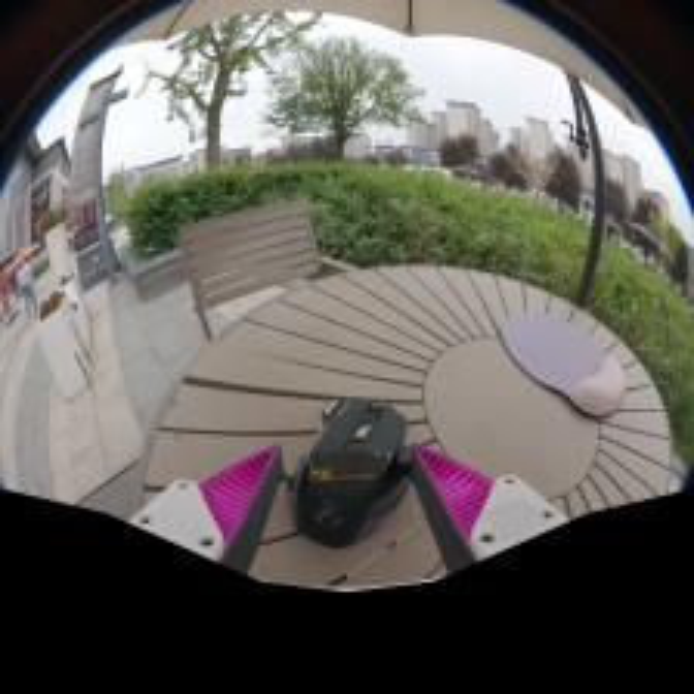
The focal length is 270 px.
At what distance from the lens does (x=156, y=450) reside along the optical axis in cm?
20.2

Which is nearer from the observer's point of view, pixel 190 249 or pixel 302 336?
pixel 302 336

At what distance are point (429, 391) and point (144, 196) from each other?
3.21 meters

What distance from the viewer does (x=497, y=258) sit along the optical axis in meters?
1.44

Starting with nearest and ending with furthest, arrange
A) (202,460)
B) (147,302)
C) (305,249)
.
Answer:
(202,460), (305,249), (147,302)

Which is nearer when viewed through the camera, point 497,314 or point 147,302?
point 497,314

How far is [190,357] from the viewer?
1546mm

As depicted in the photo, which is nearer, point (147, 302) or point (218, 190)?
point (147, 302)

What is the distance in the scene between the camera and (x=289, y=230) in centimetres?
91.0

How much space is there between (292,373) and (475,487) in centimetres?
23.8

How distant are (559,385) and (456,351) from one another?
0.15m

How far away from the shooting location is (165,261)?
2.25m

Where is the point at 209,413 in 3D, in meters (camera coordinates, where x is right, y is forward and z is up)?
(-0.142, 0.248, -0.070)

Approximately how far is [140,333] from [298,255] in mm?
1796

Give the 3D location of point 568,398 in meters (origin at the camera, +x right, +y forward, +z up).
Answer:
(0.272, 0.243, -0.064)

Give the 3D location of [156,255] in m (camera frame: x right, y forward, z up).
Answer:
(-2.204, 2.414, 1.044)

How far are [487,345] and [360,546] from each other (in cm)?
30.0

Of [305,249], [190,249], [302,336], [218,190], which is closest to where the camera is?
[302,336]

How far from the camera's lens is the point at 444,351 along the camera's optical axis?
1.081 feet

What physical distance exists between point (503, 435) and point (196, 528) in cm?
25.9

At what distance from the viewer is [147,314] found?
80.27 inches

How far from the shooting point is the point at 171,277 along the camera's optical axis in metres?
2.38

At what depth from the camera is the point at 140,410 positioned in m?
1.17
